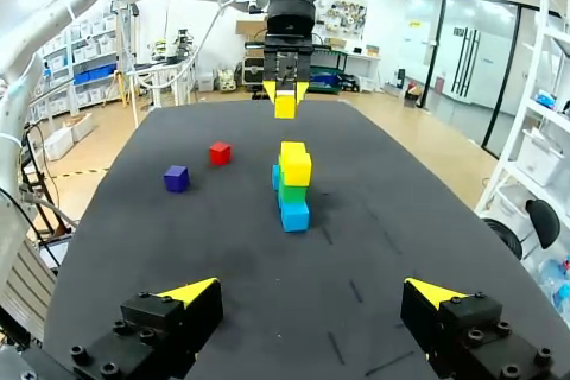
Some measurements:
Would a coin placed midway between the purple cube at pixel (x=177, y=176) and the yellow cube at pixel (x=296, y=162) be on the left of the yellow cube at pixel (x=296, y=162) in the photo?
yes
If crop_x is updated from the purple cube at pixel (x=177, y=176)'s center x to the yellow cube at pixel (x=296, y=162)'s center x, does the crop move toward the right or left?
right
